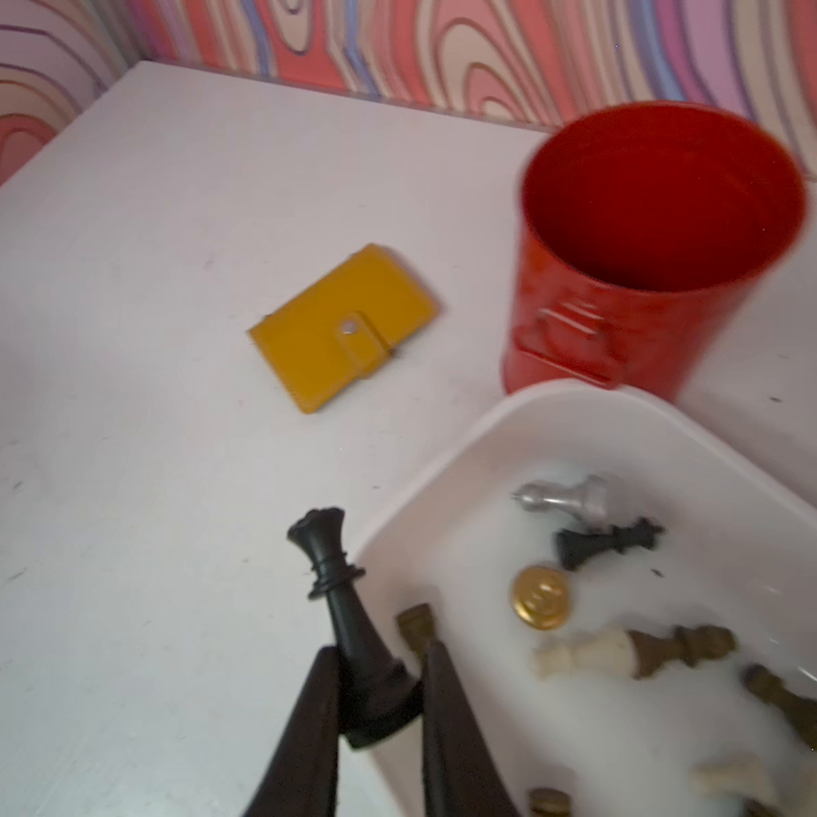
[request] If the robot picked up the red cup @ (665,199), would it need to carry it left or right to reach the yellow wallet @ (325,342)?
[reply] left
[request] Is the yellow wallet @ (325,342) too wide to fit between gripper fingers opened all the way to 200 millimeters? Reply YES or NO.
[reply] NO
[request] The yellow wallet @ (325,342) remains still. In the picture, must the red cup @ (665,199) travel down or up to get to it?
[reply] down
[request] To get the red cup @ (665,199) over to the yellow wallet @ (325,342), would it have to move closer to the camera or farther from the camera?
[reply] farther
